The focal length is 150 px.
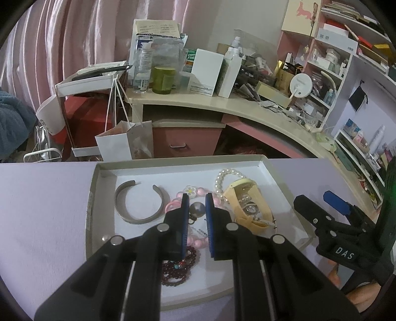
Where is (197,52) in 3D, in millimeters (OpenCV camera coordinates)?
(-1, -409, 466)

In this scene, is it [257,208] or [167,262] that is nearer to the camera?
[167,262]

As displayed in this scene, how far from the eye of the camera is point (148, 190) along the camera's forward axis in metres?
0.201

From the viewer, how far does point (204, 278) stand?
13.2 centimetres

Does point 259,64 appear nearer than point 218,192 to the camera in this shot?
No

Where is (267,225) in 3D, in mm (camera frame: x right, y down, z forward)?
(94, 86, 175)

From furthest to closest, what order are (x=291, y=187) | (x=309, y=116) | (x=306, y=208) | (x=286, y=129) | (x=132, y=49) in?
(x=309, y=116)
(x=286, y=129)
(x=132, y=49)
(x=291, y=187)
(x=306, y=208)

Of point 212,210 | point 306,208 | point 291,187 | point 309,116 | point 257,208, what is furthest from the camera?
point 309,116

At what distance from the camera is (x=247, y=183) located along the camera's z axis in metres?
0.204

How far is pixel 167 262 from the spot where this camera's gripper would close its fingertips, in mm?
78

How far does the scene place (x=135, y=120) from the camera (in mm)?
465

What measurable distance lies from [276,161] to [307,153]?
391mm

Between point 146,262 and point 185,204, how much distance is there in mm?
57

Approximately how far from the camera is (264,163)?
0.281 m

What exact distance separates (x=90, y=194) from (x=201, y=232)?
0.144m

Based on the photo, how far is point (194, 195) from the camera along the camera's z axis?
0.208 m

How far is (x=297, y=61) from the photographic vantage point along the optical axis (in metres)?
0.768

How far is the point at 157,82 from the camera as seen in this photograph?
460mm

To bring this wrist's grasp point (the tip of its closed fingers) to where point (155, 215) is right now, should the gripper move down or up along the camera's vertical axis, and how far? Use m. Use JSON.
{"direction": "down", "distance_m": 0.031}

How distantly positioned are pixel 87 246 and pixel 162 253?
10.9 cm

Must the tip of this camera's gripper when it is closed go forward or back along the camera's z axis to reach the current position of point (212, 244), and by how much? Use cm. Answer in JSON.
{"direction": "back", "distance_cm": 6.1}

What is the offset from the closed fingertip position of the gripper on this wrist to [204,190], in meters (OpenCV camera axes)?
(0.010, 0.007, 0.082)

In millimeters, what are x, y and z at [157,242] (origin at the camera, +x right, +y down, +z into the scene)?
(-20, 40, 66)

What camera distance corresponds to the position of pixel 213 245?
68 millimetres

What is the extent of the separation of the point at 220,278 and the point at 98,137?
46.9cm

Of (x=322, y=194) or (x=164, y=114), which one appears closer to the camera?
(x=322, y=194)

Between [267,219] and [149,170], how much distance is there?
0.611ft
